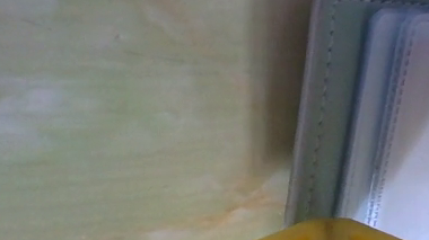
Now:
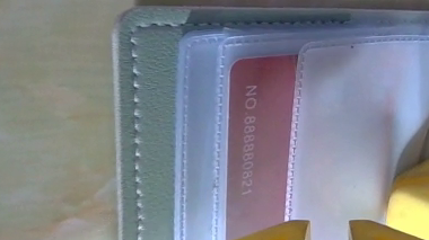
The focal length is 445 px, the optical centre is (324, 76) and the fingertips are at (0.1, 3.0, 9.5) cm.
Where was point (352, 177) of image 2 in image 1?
out of view
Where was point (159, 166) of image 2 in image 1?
[334, 148]
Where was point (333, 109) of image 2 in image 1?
out of view
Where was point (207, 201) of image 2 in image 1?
[368, 187]
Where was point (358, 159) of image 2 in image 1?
out of view
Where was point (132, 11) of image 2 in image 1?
out of view
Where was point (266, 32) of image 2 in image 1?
out of view
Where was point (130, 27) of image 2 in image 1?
[332, 0]
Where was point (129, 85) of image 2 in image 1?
[323, 61]
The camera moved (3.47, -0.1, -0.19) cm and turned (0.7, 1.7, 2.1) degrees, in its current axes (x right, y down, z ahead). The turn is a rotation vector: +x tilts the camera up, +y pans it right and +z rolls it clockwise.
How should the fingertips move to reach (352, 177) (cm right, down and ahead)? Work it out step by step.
Same point in image 1: out of view, so can't triangulate
Depth by eye: about 12.6 cm
Right of the camera = (x - centre x) * depth / focal length = (352 - 324) * 12.6 / 445 = 0.8 cm
Down from the camera = (y - centre y) * depth / focal length = (177 - 76) * 12.6 / 445 = 2.9 cm
Offset = (right, down, depth) - fingertips = (0.8, 2.9, 12.6) - (0.1, 3.0, 9.5) = (0.7, -0.1, 3.1) cm
If I closed now, would that point be between the fingertips? no
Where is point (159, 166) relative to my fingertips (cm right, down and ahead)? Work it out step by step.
Same point in image 1: (334, 148)
Lens distortion: small
Without the rotation = (334, 148) rotated by (-0.7, -1.7, -2.1) degrees = (324, 153)
Parallax in x = 324 - 159 = 165 px
Pixels from centre = 324 - 324 = 0 px
Depth = (focal length * move right - pixels from centre * move ahead) / parallax = (445 * 3.47 - 0 * (-0.19)) / 165 = (1544.15 - 0) / 165 = 1544.15 / 165 = 9.4 cm
Right of the camera = (x - centre x) * depth / focal length = (159 - 324) * 9.4 / 445 = -3.5 cm
Down from the camera = (y - centre y) * depth / focal length = (166 - 76) * 9.4 / 445 = 1.9 cm
Offset = (right, down, depth) - fingertips = (-3.5, 1.9, 9.4) - (0.1, 3.0, 9.5) = (-3.6, -1.1, -0.1) cm
If I closed now, would that point be between the fingertips? maybe
